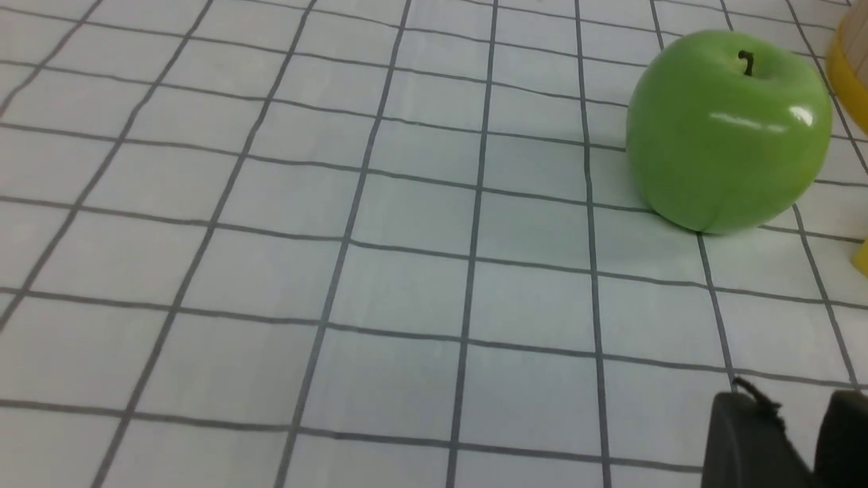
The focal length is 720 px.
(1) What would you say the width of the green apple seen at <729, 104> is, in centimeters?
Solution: Around 7.7 cm.
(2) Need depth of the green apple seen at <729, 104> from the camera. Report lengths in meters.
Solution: Around 0.262 m.
